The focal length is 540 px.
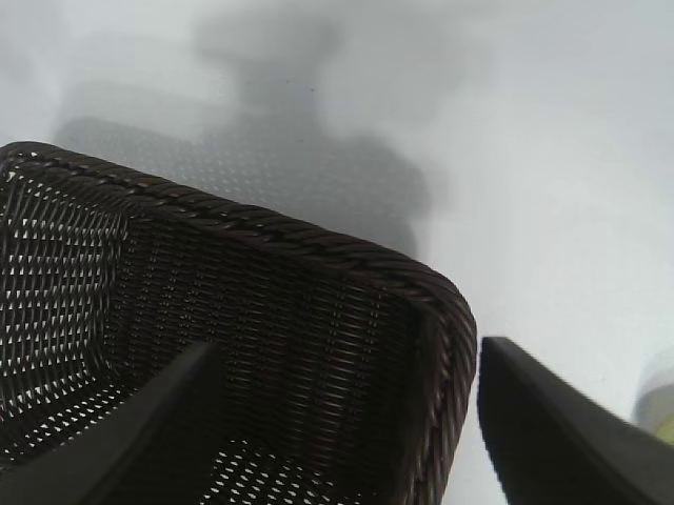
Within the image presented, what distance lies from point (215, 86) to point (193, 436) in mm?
292

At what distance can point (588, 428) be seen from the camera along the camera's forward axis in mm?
82

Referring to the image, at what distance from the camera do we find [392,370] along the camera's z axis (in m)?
0.32

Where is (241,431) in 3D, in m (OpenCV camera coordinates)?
(-0.062, 0.121, 0.342)

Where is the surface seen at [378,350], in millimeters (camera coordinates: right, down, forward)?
(22, 65, 319)

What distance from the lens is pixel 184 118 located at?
1.220ft

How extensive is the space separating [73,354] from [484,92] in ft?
1.04

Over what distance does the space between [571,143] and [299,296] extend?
0.18 metres

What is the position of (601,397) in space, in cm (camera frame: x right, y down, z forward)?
(13.7, 8.2, 28.5)

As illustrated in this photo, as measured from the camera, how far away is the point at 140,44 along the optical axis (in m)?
0.39

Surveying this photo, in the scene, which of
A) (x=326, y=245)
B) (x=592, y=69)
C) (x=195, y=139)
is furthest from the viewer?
(x=195, y=139)

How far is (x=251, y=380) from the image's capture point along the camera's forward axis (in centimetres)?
34.2

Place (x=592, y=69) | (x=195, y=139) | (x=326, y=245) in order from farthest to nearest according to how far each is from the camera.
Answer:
1. (x=195, y=139)
2. (x=592, y=69)
3. (x=326, y=245)

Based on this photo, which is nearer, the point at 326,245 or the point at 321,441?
the point at 326,245

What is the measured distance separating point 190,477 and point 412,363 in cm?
20.9

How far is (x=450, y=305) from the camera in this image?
21.1 centimetres

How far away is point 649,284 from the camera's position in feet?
0.92

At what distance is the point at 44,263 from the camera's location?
340 mm

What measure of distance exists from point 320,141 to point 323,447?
0.19m

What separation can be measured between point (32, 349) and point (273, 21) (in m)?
0.26

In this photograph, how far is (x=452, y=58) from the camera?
32.0 centimetres
